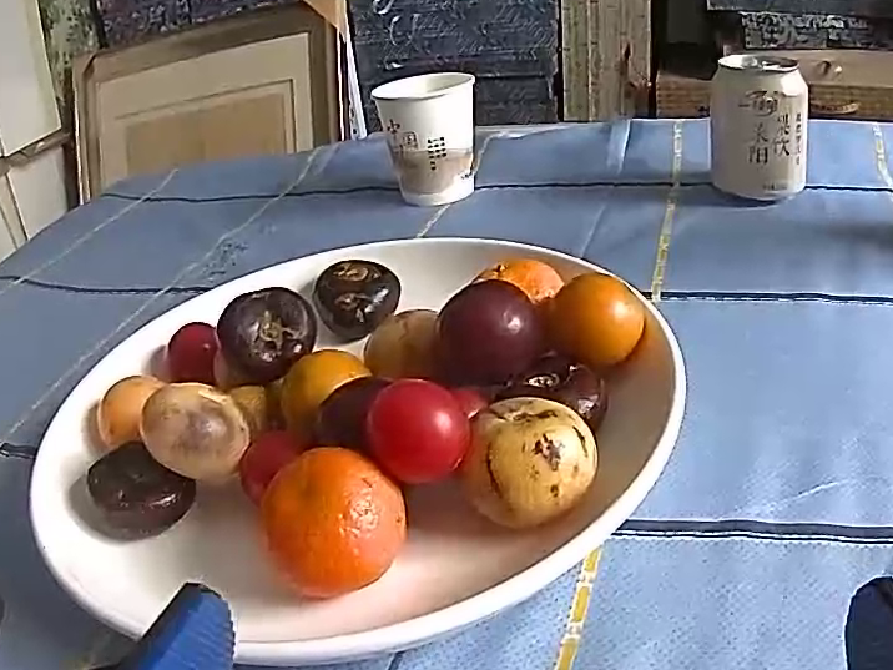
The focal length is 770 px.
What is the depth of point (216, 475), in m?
0.247
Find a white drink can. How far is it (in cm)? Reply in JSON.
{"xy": [757, 126], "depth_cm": 45.0}
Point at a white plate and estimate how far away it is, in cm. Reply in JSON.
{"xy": [141, 572], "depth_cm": 23.5}
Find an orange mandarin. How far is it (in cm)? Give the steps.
Pixel: (334, 519)
Edges: (279, 471), (383, 574)
Size in the image = sqrt((383 - 279)^2 + (574 - 471)^2) = 146 px
True size ≈ 4.3 cm
Distance from the camera = focal length * true size / size in the image = 770 * 4.3 / 146 = 22.7 cm
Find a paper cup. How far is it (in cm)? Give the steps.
Pixel: (423, 137)
Edges: (386, 141), (475, 136)
Size in the image = sqrt((475 - 386)^2 + (141 - 136)^2) = 89 px
True size ≈ 6.1 cm
Distance from the camera = focal length * true size / size in the image = 770 * 6.1 / 89 = 52.8 cm
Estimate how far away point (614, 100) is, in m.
1.341
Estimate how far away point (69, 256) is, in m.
0.527
